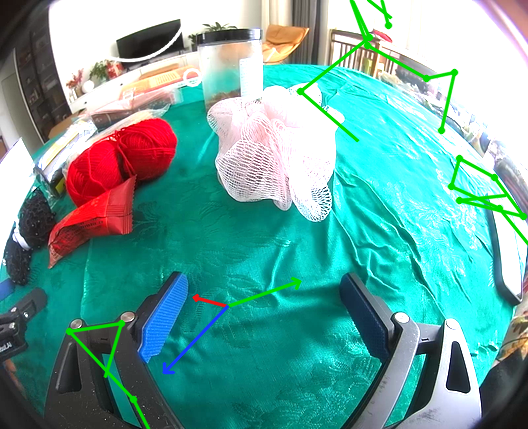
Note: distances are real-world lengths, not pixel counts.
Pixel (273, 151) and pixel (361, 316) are 97mm apart.
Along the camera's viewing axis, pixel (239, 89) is 209mm out.
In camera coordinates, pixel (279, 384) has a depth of 77mm.
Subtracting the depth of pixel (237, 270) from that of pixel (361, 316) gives -39mm.
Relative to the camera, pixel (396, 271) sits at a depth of 110mm.
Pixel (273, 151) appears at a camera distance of 109mm.
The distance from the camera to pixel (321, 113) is 119mm.
